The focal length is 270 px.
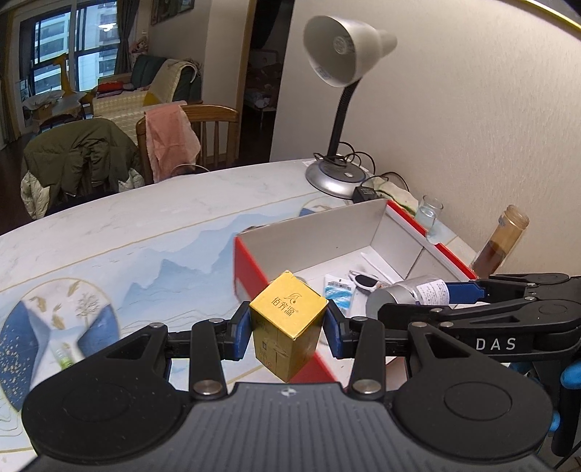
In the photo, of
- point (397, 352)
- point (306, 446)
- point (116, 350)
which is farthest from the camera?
point (397, 352)

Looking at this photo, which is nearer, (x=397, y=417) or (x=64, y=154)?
(x=397, y=417)

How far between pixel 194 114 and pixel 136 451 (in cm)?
122.5

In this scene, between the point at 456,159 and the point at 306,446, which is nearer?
the point at 306,446

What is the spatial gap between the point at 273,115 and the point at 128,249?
132.58 inches

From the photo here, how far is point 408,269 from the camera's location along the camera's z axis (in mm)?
448

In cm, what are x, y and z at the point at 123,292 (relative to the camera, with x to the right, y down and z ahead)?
(-24.9, 7.6, 35.5)

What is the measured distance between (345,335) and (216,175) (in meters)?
0.609

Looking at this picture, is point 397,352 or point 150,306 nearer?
point 397,352

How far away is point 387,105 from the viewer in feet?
2.389

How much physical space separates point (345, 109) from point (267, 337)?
24.69 inches

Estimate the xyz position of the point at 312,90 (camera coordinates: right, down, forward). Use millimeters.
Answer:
(100, -599, 954)

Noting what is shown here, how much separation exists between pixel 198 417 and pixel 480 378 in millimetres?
71

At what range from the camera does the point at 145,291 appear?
1.200 ft

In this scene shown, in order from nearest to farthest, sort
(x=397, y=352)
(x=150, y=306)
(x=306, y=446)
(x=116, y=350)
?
(x=306, y=446), (x=116, y=350), (x=397, y=352), (x=150, y=306)

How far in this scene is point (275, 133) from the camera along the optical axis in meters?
1.238

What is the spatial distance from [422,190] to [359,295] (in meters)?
0.488

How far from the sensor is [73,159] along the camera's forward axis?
875 mm

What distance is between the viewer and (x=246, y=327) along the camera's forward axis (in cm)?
12.4

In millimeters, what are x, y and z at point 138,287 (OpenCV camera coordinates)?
(-228, 69, 369)

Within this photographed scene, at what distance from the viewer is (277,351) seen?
13.7 centimetres

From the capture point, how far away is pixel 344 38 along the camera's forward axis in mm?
374

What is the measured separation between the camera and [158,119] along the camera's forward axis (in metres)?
0.927
